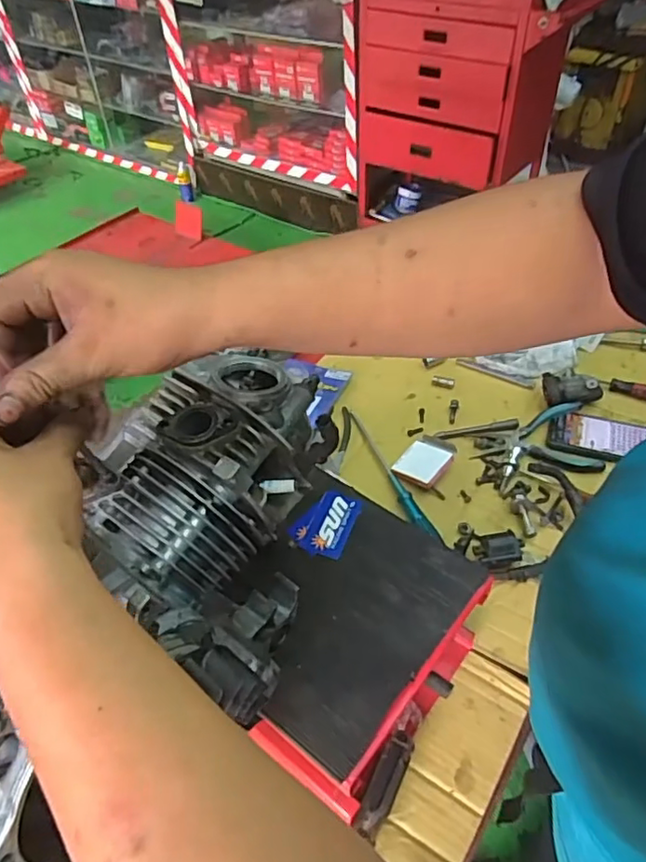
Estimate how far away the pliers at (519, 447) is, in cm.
88.3
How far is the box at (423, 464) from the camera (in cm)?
85.5
